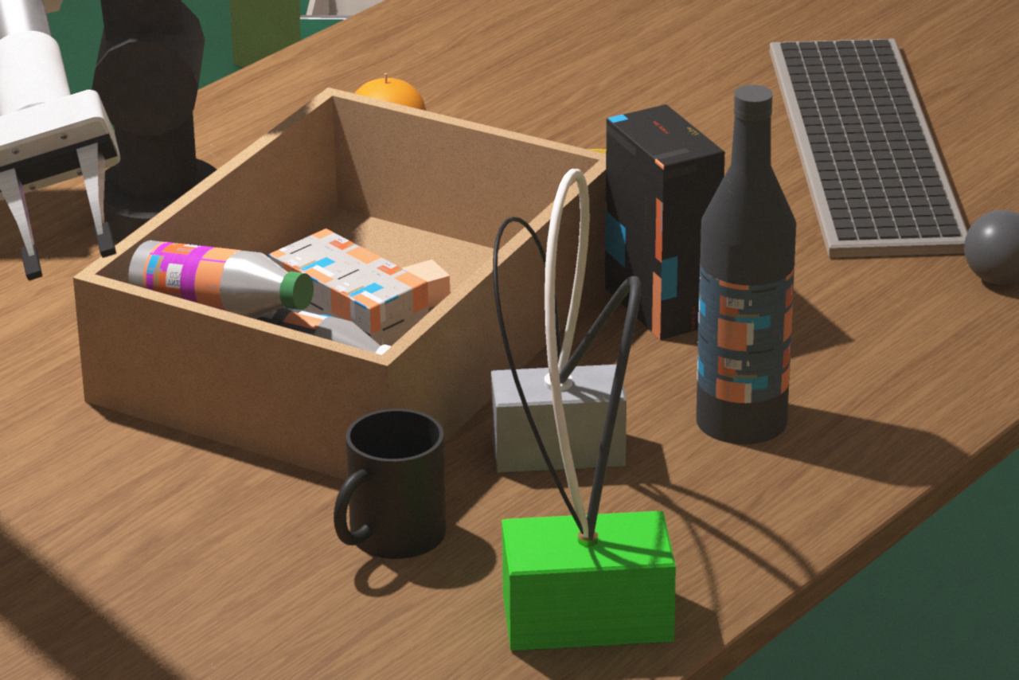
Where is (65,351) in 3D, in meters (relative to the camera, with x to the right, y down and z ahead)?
(-0.384, 0.010, 2.635)

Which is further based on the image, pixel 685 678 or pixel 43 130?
pixel 685 678

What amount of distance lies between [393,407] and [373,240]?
0.42 m

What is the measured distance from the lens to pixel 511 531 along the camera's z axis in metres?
2.27

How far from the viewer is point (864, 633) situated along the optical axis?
376.6 cm

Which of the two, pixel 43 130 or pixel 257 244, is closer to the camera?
pixel 43 130

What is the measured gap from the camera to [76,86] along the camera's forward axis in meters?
5.11

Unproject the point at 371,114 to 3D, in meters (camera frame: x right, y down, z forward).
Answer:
(-0.126, -0.206, 2.777)

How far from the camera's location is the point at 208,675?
2.23 m

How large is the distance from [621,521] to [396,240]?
597 mm

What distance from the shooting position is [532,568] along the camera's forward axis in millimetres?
2225

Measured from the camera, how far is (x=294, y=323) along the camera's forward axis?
8.204 ft

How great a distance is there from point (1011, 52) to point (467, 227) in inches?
26.88

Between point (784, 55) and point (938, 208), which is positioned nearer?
point (938, 208)

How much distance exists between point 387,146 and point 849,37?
0.62 m

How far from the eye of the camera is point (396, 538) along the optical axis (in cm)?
235.2

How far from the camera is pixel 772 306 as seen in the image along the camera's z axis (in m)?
2.44
